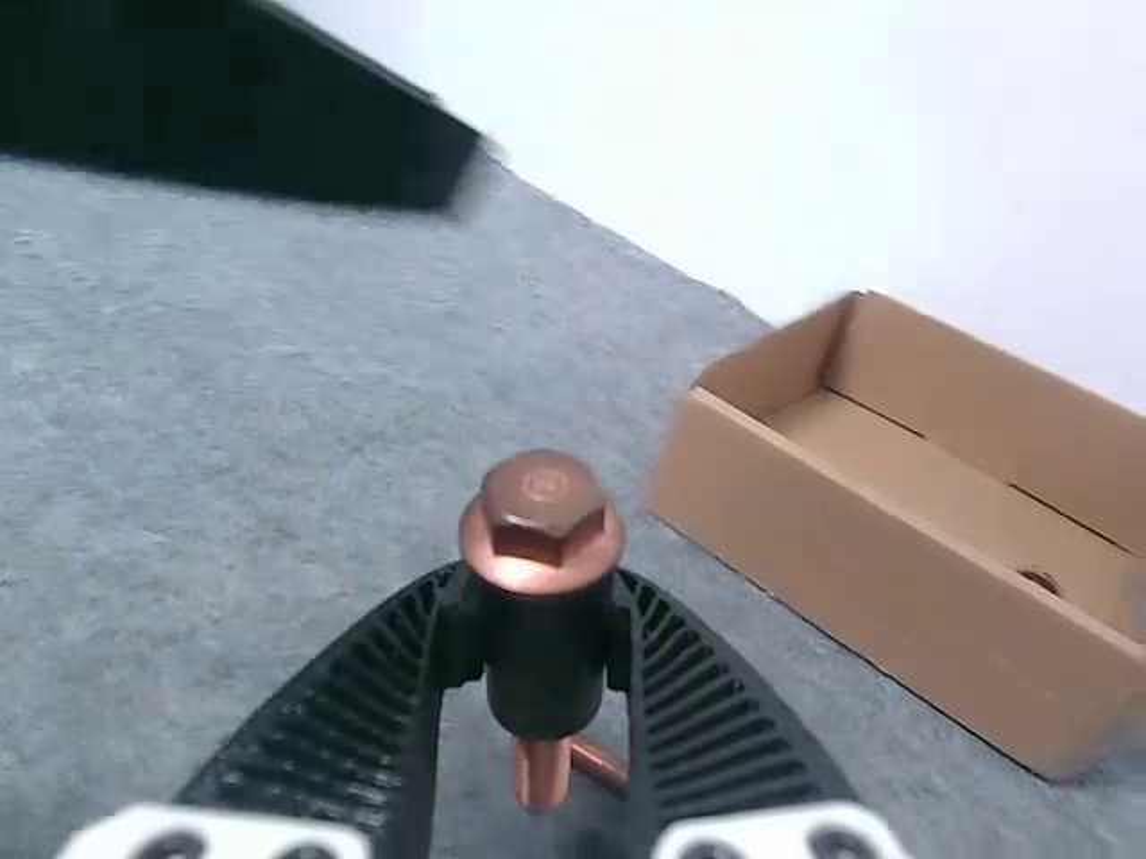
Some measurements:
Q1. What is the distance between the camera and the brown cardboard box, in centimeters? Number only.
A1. 41.4

